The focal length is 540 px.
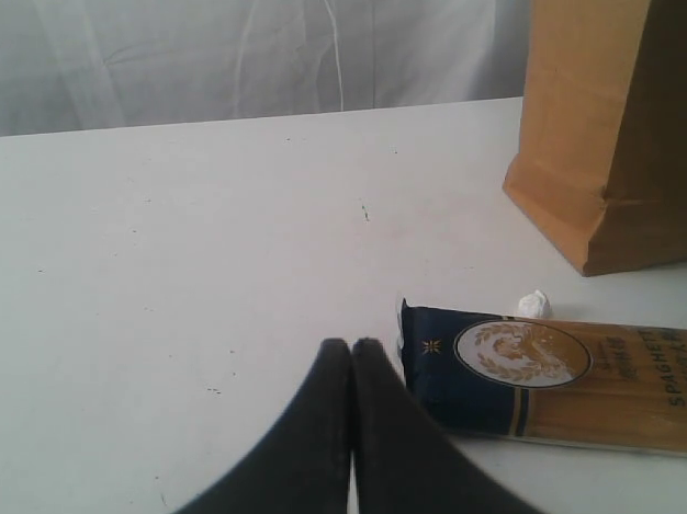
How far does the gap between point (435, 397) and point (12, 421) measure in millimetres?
243

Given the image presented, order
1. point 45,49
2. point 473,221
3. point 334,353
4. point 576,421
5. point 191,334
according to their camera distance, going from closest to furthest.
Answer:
point 334,353, point 576,421, point 191,334, point 473,221, point 45,49

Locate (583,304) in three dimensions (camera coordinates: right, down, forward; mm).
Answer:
(171, 33, 390)

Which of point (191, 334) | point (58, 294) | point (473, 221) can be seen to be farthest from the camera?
point (473, 221)

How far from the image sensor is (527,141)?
17.63 inches

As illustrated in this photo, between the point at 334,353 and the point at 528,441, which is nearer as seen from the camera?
the point at 334,353

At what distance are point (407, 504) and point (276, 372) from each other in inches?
11.42

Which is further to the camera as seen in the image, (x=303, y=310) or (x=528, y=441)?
(x=303, y=310)

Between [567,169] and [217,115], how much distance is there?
51.8 cm

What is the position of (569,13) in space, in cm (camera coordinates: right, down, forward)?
(15.2, -16.4, 36.1)

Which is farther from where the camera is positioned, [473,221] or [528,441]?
[473,221]

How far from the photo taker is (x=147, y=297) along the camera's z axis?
1.343 feet

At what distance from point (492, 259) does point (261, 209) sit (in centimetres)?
21.7

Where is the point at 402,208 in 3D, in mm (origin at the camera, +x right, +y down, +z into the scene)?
(55, -46, 507)

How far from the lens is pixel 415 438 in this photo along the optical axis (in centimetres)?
7.9

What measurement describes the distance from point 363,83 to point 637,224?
0.477 meters

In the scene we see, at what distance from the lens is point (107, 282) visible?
426 mm

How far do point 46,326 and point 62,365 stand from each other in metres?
0.046

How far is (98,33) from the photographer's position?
68.3 centimetres

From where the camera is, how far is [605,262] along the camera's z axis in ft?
1.344

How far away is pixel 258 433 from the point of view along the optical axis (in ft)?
1.011

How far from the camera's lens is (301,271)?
1.409 ft

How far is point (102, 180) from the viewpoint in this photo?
57.3cm
